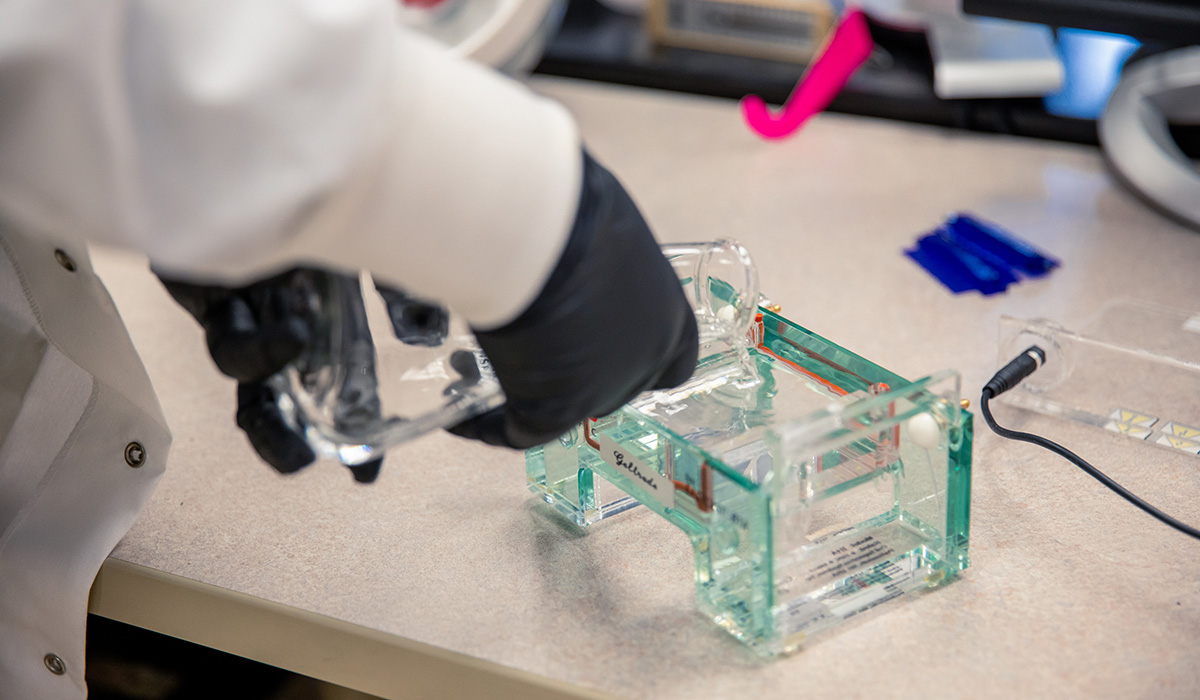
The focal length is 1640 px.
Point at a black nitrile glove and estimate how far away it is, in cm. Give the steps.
Location: (589, 328)
Endpoints: (517, 446), (649, 229)
Span in pixels = √((649 − 517)² + (446 − 229)²) = 254 px
Physical span ≈ 9.4 cm
Depth = focal length × physical span / span in pixels = 1640 × 9.4 / 254 = 60.7 cm
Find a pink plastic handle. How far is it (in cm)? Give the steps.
Location: (815, 81)
Endpoints: (758, 135), (869, 29)
Span in pixels = √((869 − 758)² + (135 − 29)²) = 153 px
Physical span ≈ 10.2 cm
Depth = focal length × physical span / span in pixels = 1640 × 10.2 / 153 = 109.3 cm
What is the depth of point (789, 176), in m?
1.043
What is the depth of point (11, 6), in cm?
54.4
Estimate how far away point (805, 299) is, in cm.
89.9
